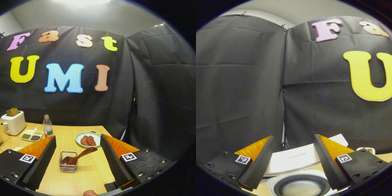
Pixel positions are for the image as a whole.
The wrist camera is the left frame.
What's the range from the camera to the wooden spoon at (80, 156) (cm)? 25.2 cm
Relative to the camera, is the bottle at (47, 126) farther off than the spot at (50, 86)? no
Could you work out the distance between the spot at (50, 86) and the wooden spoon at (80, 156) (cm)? 66.6 cm
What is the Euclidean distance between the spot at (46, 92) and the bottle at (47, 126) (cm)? 38.4 cm
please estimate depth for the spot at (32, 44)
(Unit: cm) 53.5 cm
